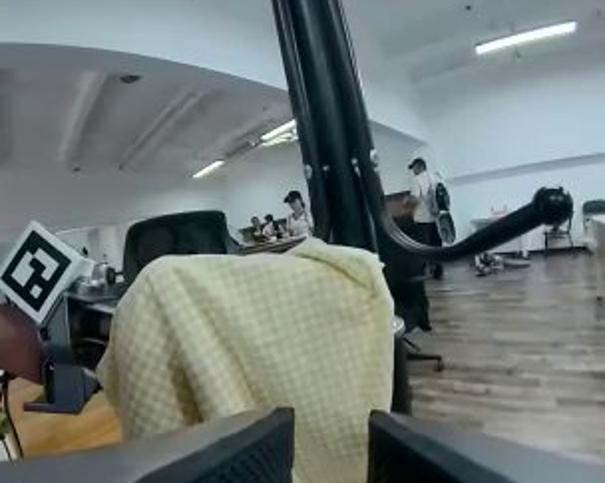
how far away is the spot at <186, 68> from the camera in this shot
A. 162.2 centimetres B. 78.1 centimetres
A.
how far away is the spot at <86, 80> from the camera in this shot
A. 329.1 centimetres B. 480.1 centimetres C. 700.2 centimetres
A.
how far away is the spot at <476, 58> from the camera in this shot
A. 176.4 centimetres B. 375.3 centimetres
B.
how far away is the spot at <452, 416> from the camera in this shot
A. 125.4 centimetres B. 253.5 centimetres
A.
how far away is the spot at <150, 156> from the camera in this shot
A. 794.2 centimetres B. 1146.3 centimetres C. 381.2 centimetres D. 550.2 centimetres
D.
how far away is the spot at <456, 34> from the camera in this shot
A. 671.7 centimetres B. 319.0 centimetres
B.
